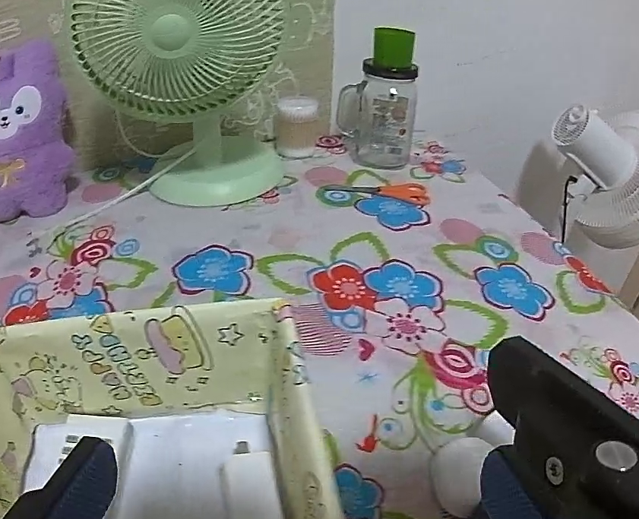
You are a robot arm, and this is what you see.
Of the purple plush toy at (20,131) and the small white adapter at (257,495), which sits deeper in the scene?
the purple plush toy
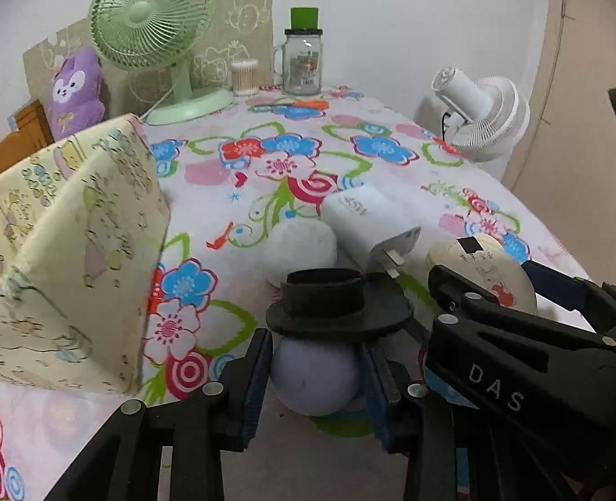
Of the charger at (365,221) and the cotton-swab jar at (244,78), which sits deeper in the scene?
the cotton-swab jar
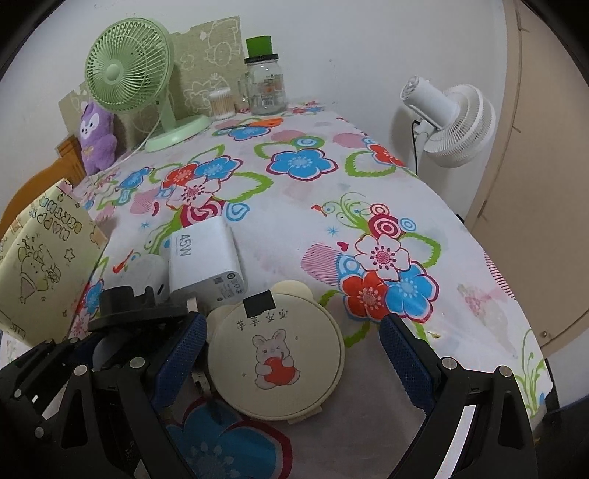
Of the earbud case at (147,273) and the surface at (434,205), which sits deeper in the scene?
the surface at (434,205)
